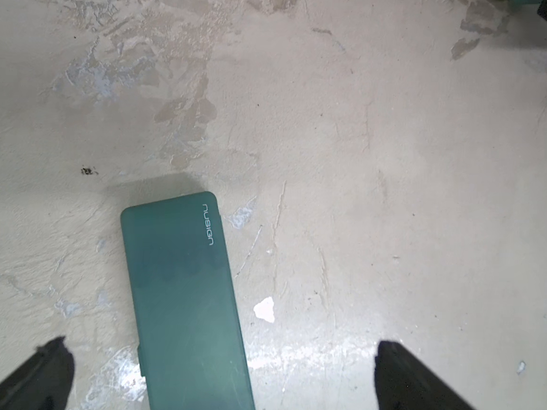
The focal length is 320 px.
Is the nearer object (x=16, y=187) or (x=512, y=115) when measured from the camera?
(x=16, y=187)

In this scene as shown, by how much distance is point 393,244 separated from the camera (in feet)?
0.933

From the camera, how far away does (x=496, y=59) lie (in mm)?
316

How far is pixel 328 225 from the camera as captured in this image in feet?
0.886

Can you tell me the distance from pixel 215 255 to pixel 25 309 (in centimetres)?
14.1

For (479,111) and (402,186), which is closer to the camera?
(402,186)

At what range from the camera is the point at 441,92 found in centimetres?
30.0

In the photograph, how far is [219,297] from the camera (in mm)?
222

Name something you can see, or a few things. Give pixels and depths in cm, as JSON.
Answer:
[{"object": "floor", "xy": [426, 195], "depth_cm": 29.3}]

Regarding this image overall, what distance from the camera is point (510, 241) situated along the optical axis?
0.313m

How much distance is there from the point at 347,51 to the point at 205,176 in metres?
0.159

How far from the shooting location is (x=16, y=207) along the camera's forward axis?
0.207 meters

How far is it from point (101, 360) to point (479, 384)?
0.303 metres

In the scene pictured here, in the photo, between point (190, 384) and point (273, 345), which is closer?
point (190, 384)

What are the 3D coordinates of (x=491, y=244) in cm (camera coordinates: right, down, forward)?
(18.3, 3.0, 30.8)

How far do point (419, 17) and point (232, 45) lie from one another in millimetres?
174

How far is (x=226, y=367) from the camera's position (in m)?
0.223

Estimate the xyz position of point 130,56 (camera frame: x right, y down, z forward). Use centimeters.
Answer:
(-11.3, -11.0, 22.9)
